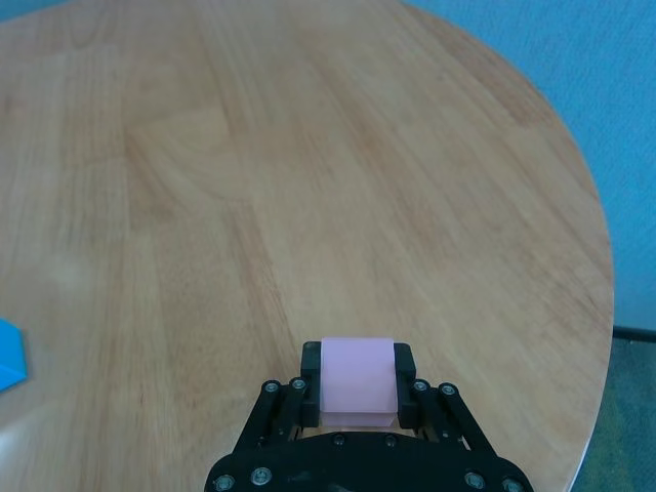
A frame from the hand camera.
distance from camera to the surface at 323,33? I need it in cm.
36.9 cm
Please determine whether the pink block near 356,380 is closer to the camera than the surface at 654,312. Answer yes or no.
Yes
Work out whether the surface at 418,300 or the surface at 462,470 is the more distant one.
The surface at 418,300
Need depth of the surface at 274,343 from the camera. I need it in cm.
20.3 cm
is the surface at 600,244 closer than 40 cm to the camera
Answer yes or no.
Yes
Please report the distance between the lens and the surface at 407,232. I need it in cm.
23.8 cm
